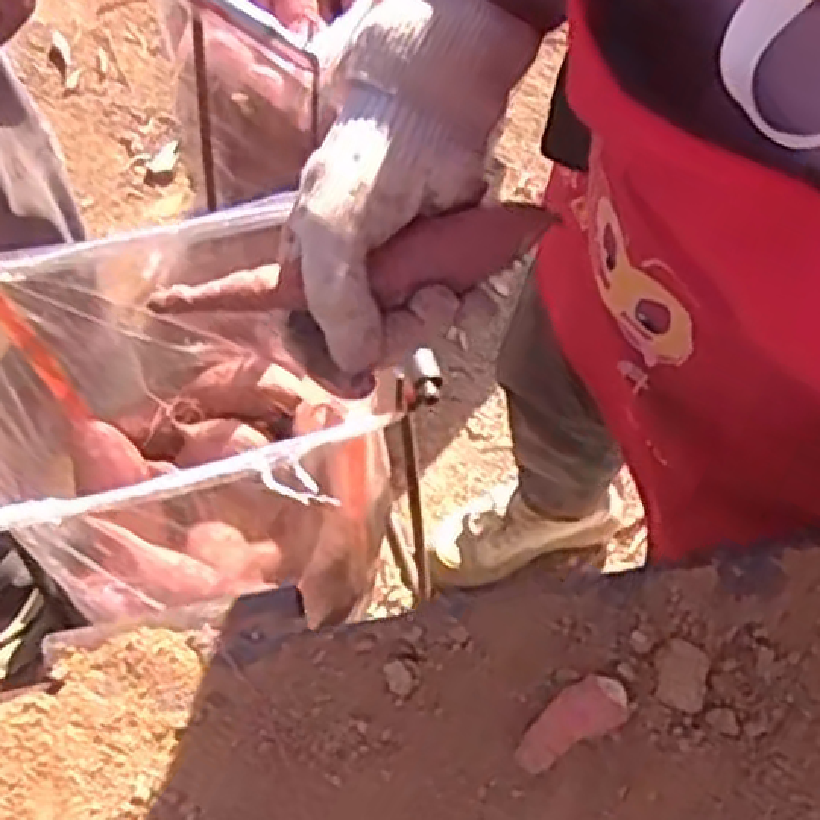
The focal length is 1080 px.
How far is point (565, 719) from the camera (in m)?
0.353
